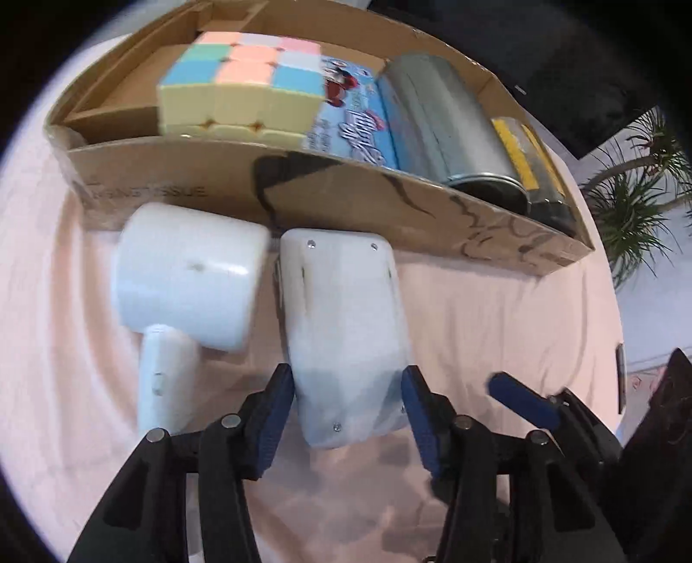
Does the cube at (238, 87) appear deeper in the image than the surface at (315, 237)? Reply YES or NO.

NO

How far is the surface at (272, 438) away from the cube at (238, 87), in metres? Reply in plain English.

From the surface at (272, 438) to the cube at (238, 87) it is 0.132 metres.

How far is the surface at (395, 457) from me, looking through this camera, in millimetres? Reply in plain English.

Measured from the camera, the surface at (395, 457) is 145 millimetres away.

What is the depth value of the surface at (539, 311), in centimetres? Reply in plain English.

From where the picture was taken, the surface at (539, 311) is about 23.1 centimetres away.

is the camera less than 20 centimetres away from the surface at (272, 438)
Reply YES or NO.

YES

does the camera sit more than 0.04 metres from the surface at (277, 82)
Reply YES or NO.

YES

